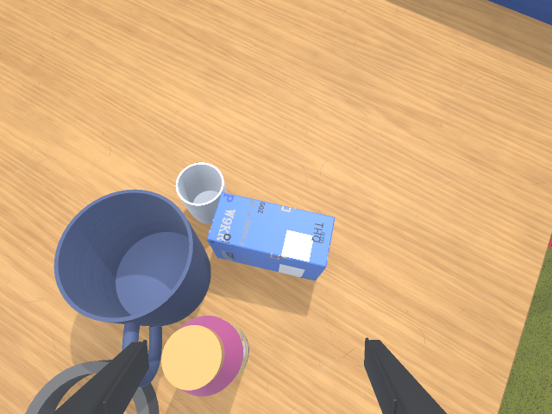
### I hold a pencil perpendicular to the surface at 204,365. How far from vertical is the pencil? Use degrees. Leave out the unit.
0

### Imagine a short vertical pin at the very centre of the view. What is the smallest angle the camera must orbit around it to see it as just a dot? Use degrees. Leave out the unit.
22

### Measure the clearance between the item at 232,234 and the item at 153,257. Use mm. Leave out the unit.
6

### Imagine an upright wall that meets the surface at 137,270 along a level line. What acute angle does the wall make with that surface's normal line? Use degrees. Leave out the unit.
0

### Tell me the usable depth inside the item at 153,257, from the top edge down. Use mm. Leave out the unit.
87

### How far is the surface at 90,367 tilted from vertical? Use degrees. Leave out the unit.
90

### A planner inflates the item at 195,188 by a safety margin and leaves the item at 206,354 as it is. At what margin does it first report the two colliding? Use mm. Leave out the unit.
91

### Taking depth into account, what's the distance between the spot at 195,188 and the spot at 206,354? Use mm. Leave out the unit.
185

